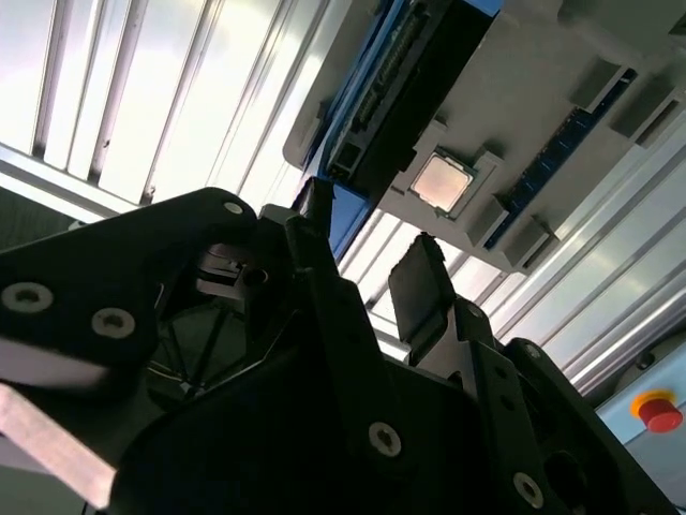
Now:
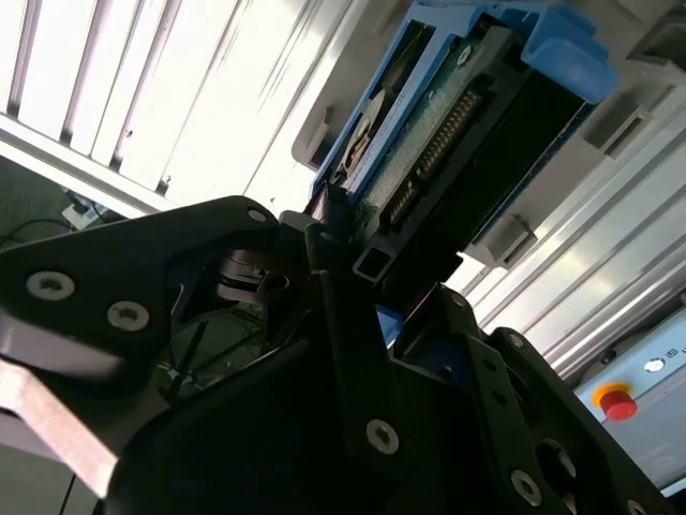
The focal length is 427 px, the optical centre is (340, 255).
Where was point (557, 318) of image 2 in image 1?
[586, 321]
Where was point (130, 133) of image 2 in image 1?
[107, 143]
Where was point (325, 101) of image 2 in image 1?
[317, 95]
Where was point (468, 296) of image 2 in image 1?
[484, 305]
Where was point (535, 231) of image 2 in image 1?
[556, 231]
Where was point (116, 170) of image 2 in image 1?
[95, 183]
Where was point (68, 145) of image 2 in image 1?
[41, 159]
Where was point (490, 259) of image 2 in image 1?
[506, 264]
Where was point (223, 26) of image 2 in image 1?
[198, 18]
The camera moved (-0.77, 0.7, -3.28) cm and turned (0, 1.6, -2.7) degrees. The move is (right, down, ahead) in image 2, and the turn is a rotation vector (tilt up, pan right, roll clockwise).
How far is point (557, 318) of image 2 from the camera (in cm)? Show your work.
Same point in image 1: (586, 321)
Lens distortion: small
Corrected for the turn = (586, 321) rotated by (0, -1.6, 2.7) degrees = (567, 331)
Parallax in y = 331 − 318 = 13 px
Pixels from centre = 331 − 255 = 76 px
Depth = (focal length × move down − pixels from centre × move ahead) ÷ parallax = (427 × 0.7 − 76 × (-3.28)) ÷ 13 = (298.9 − (-249.28)) ÷ 13 = 548.18 ÷ 13 = 42.2 cm
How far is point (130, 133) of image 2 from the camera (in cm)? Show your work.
Same point in image 1: (107, 143)
Lens distortion: small
Corrected for the turn = (107, 143) rotated by (0, -1.6, 2.7) degrees = (97, 130)
Parallax in x = 97 − 130 = -33 px
Pixels from centre = 97 − 340 = -243 px
Depth = (focal length × move right − pixels from centre × move ahead) ÷ parallax = (427 × (-0.77) − (-243) × (-3.28)) ÷ (-33) = (-328.79 − 797.04) ÷ (-33) = -1125.83 ÷ (-33) = 34.1 cm
